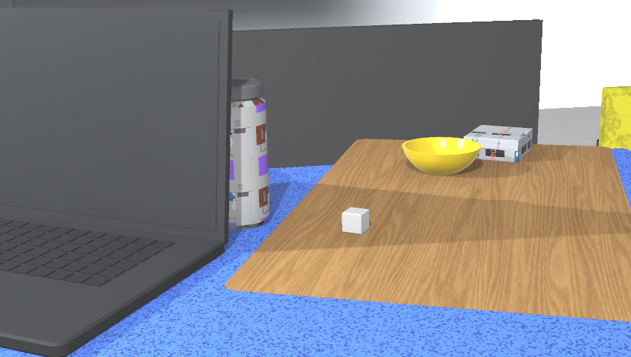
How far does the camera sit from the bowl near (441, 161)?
Approximately 100.8 cm.

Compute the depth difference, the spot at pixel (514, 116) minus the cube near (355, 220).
Approximately 62.8 cm.

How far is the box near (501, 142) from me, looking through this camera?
Approximately 108.6 cm.

